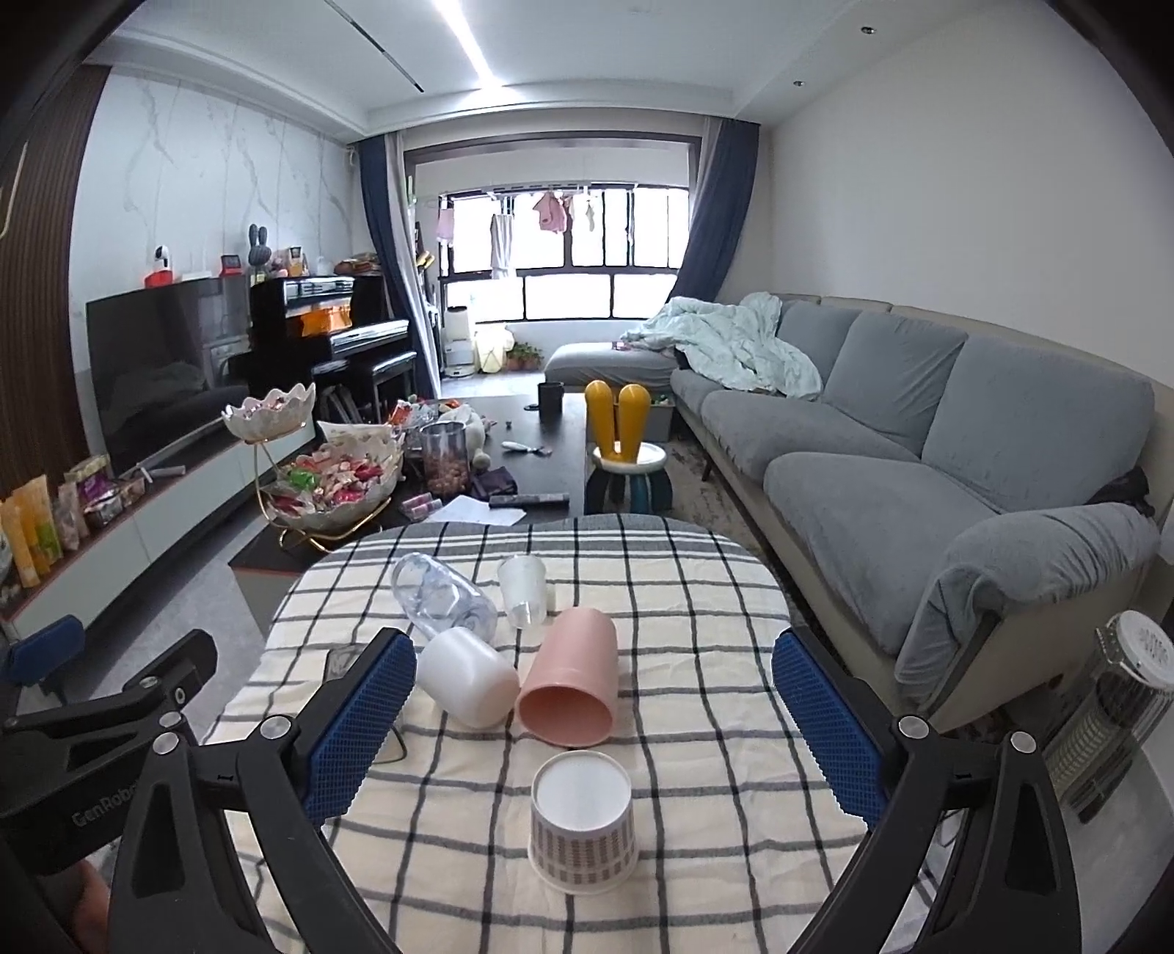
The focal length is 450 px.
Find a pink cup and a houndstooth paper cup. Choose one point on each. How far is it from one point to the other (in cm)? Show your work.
Pink cup: pixel (572, 680), depth ≈ 29.6 cm
Houndstooth paper cup: pixel (585, 849), depth ≈ 18.3 cm
Difference across the image ≈ 5.6 cm
Depth difference = 29.6 - 18.3 = 11.3 cm
Total distance = √(difference across the image² + depth difference²) = √(5.6² + 11.3²) = 12.6 cm
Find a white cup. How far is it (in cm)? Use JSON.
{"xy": [470, 680], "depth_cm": 31.0}
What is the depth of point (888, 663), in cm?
63.5
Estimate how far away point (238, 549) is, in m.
1.44
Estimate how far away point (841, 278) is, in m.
2.08
